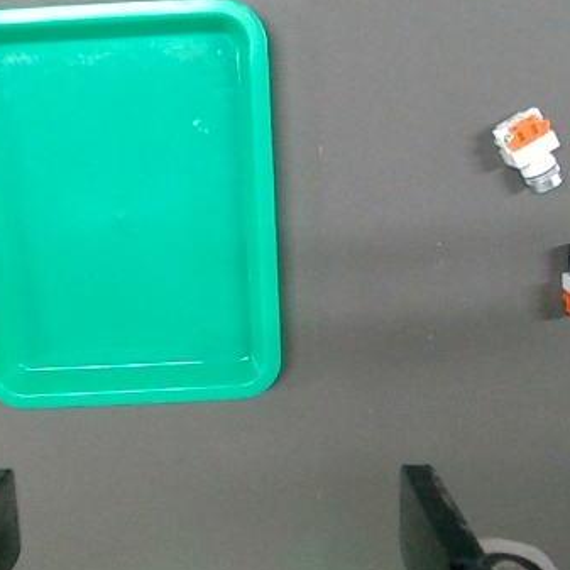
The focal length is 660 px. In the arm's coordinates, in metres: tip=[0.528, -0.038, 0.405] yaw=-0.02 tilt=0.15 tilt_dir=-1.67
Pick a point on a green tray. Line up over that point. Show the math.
Green tray: at (105, 136)
Spot straight below the gripper: (245, 223)
Offset right in the picture: about -0.115 m
Offset up in the picture: about 0.075 m
Picture right, in the arm's axes = (cos(yaw), sin(yaw)) = (cos(-0.02), sin(-0.02)) = (1.000, -0.020)
Picture up, in the arm's axes = (-sin(yaw), cos(yaw)) = (0.020, 1.000)
Move = offset right * picture right + offset up * picture up = -0.115 * (1.000, -0.020) + 0.075 * (0.020, 1.000) = (-0.114, 0.077) m
Goal = tip + move = (0.528, -0.038) + (-0.114, 0.077) = (0.414, 0.039) m
Distance to move = sqrt((-0.114)^2 + 0.077^2) = 0.138 m
Lined up before the move (within 0.02 m)? 0.138 >= 0.02, so no
